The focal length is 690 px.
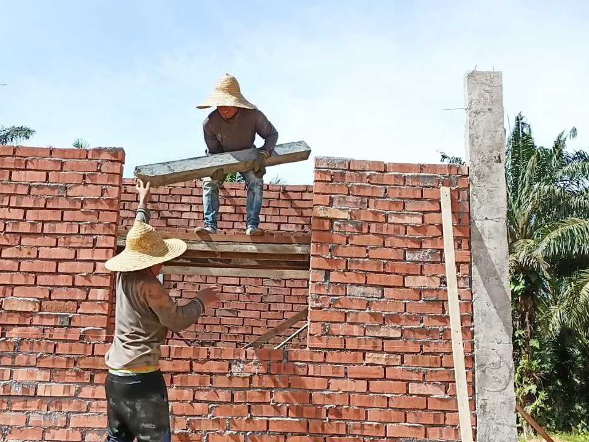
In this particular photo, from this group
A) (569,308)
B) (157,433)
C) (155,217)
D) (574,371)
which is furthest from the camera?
(574,371)

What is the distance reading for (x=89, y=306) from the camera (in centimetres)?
454

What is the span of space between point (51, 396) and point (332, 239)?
83.9 inches

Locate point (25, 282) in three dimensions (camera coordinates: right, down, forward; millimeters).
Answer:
(-1805, 410, 4551)

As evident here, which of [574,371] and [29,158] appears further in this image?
[574,371]

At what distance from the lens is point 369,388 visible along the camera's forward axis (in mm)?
4546

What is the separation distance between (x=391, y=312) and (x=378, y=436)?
81cm

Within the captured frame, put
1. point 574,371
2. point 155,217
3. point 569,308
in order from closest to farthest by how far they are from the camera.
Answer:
point 155,217, point 569,308, point 574,371

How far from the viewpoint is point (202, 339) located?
7525mm

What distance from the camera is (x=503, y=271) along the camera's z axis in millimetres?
4773

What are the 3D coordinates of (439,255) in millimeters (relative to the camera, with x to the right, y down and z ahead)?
(1007, 241, 4824)

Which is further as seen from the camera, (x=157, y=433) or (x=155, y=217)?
(x=155, y=217)

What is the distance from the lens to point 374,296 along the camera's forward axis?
15.5 ft

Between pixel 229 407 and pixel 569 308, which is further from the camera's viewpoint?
pixel 569 308

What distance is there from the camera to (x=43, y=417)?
4367 mm

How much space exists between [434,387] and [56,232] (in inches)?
108

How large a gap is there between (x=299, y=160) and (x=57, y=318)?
79.7 inches

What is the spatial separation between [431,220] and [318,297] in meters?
0.98

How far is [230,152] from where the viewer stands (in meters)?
4.95

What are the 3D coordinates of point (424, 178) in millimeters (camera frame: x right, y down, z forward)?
(929, -301, 4973)

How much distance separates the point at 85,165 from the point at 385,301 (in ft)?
7.52

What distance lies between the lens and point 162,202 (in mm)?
7481

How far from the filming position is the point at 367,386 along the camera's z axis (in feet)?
14.9
